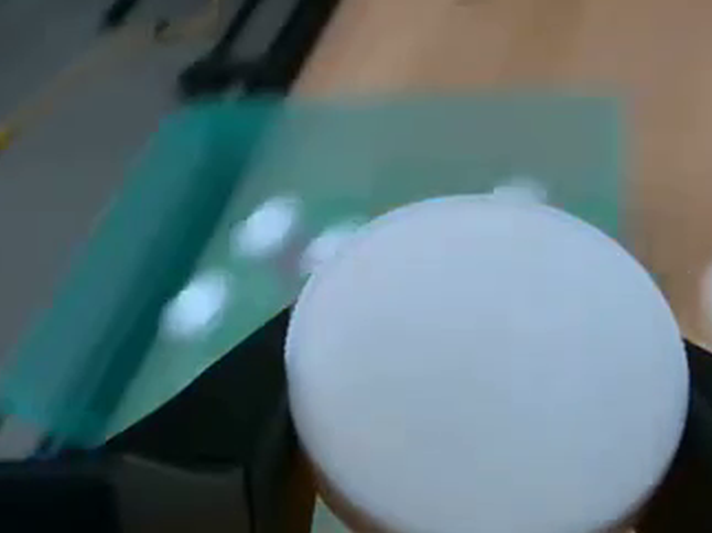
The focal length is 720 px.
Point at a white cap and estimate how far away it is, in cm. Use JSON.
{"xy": [490, 375], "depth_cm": 7.4}
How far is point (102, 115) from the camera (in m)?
2.313
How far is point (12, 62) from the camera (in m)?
2.826
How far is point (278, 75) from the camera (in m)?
0.486
